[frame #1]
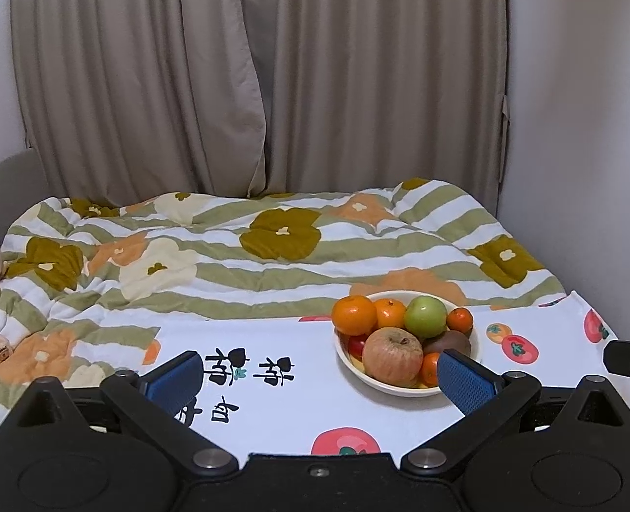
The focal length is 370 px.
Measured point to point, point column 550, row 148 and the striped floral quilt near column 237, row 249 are 1154 millimetres apart.
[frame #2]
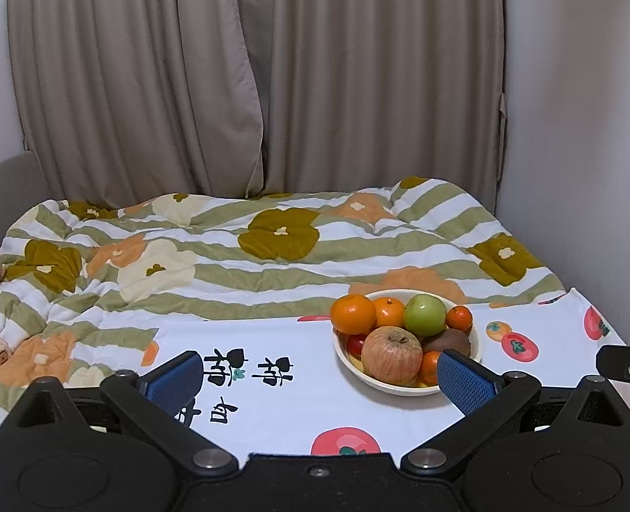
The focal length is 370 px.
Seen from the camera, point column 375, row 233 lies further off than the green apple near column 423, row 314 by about 681 millimetres.
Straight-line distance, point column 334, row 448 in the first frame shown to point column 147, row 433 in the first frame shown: 338 millimetres.
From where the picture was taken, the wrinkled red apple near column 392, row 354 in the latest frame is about 384 millimetres away.
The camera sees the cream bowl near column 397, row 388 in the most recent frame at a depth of 378 millimetres.
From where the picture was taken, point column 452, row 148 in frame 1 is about 1470 millimetres away.
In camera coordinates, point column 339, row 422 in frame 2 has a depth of 382 millimetres.
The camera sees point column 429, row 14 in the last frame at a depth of 1176 millimetres.
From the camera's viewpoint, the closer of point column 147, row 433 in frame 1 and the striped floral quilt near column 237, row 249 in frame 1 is point column 147, row 433 in frame 1.
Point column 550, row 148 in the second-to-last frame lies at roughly 1079 millimetres from the camera.
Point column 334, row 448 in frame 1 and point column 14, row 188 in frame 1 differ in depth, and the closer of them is point column 334, row 448 in frame 1.
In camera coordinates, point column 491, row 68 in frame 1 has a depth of 1245 millimetres.
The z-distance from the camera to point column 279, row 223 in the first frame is 1179 millimetres.
